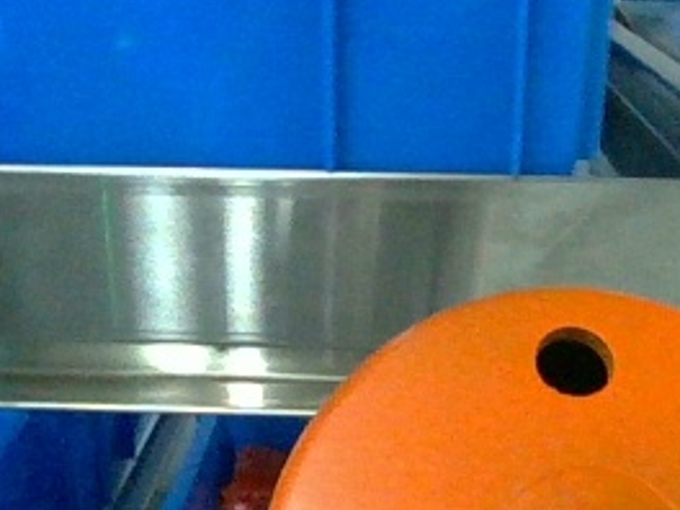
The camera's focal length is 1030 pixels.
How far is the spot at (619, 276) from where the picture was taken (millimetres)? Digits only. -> 359
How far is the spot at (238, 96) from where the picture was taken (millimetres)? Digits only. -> 368
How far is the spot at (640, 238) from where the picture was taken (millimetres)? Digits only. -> 355
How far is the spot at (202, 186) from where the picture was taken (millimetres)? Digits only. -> 352
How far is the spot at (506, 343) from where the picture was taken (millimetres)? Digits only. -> 73
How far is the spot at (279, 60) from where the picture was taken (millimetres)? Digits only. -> 362
